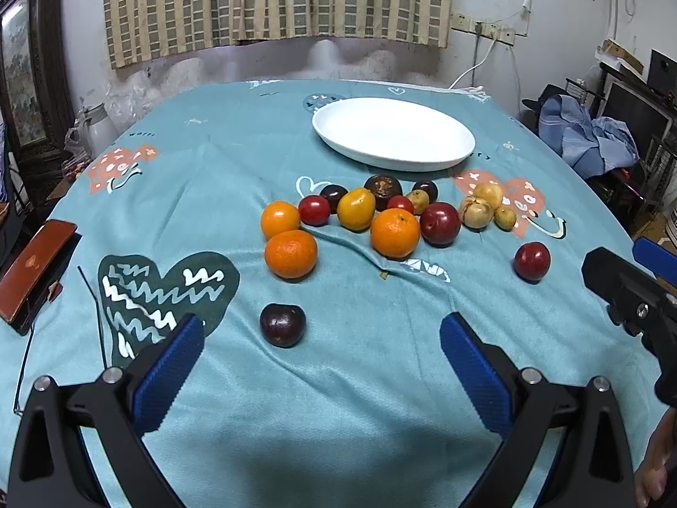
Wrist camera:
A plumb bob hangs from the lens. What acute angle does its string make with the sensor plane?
48 degrees
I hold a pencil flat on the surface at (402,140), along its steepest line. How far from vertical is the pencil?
89 degrees
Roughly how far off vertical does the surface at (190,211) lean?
90 degrees
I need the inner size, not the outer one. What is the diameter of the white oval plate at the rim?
24.3 centimetres
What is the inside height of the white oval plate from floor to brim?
2.8 centimetres
